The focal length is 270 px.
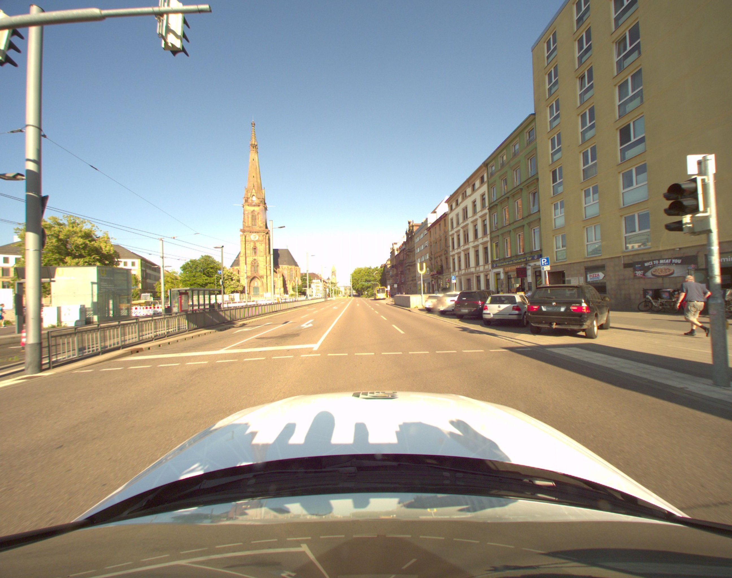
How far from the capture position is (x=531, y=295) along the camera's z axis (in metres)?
9.21

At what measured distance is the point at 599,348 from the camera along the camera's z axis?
7.08 metres

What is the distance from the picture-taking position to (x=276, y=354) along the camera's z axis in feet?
23.8

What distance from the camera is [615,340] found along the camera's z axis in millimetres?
8085

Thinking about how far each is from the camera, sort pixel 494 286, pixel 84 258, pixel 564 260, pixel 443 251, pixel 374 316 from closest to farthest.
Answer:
pixel 374 316, pixel 564 260, pixel 494 286, pixel 443 251, pixel 84 258

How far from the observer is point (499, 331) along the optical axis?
34.2 ft

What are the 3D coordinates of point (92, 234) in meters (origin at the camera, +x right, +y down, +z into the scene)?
(-68.41, -12.77, 67.19)

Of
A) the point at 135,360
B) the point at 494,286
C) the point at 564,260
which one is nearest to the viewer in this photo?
the point at 135,360

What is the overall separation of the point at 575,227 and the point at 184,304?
3692cm

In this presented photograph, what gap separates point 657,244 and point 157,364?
22995mm

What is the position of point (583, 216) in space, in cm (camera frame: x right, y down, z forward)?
(1529, -507, 1969)

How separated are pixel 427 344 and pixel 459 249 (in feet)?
125

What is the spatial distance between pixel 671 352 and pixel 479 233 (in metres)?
32.0

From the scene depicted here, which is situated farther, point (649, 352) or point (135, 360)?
point (135, 360)

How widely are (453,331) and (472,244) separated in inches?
1207

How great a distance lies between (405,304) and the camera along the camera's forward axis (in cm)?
3027

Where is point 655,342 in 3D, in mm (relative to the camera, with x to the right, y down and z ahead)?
(8066, 1537, 7780)

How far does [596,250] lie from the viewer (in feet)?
62.3

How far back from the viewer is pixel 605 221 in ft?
59.2

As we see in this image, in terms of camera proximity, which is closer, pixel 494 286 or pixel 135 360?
pixel 135 360

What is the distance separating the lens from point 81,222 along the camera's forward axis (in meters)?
62.2

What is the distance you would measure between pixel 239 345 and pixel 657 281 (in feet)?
69.7

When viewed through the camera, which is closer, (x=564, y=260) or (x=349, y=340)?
(x=349, y=340)
